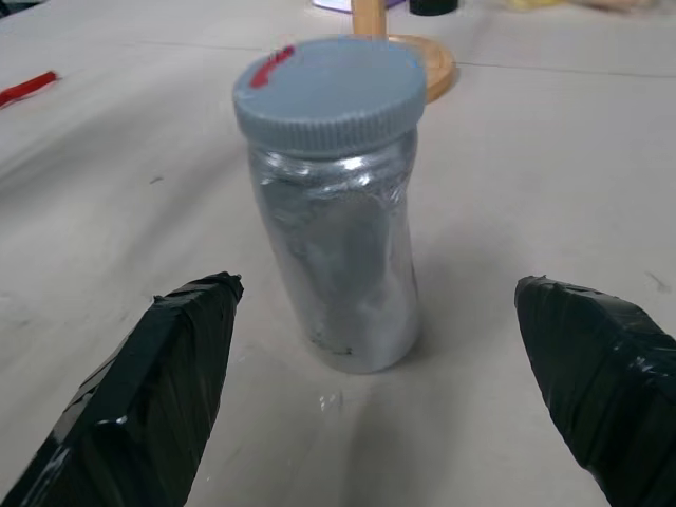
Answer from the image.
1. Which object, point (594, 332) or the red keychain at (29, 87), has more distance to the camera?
My answer is the red keychain at (29, 87).
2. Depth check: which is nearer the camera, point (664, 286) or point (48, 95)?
Going with point (664, 286).
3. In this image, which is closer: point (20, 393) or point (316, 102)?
That would be point (316, 102).
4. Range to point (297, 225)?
The camera is 119mm from point (297, 225).
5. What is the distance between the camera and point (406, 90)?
It's roughly 103mm from the lens.
